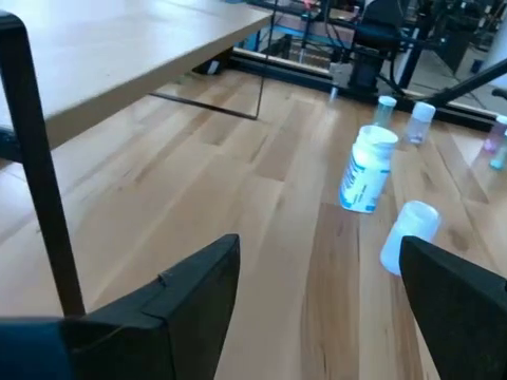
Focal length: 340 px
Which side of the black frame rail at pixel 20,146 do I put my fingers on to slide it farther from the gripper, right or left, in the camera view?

right

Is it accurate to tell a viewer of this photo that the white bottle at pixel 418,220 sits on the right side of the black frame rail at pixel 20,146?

yes

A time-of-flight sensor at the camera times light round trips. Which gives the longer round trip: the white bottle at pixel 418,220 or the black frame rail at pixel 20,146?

the white bottle

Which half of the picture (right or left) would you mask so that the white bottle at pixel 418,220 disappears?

right

